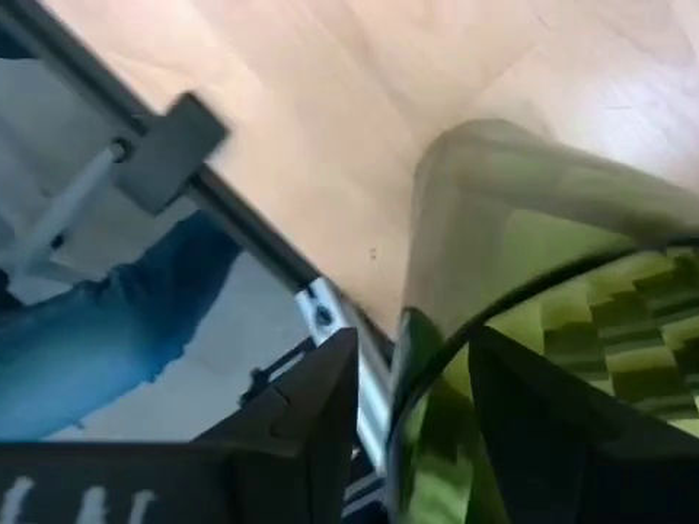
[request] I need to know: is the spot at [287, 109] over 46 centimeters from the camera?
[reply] Nope
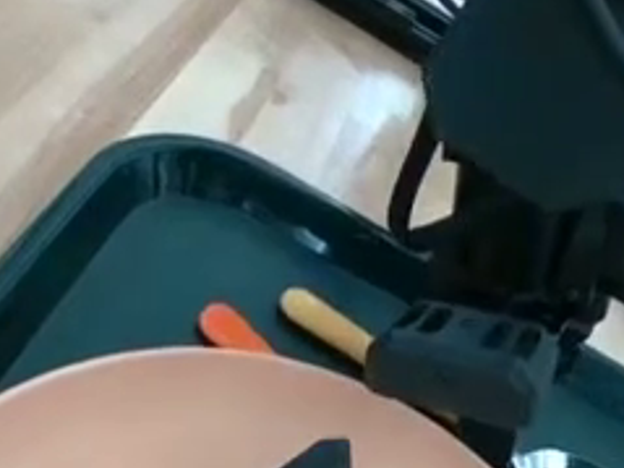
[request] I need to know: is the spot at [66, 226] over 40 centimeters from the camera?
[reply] Nope
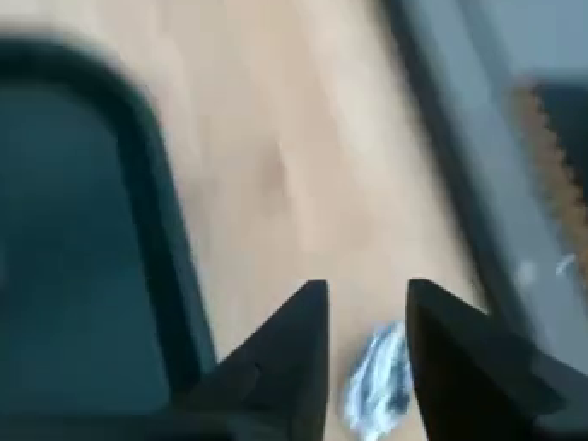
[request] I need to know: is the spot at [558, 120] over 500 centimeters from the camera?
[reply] Nope
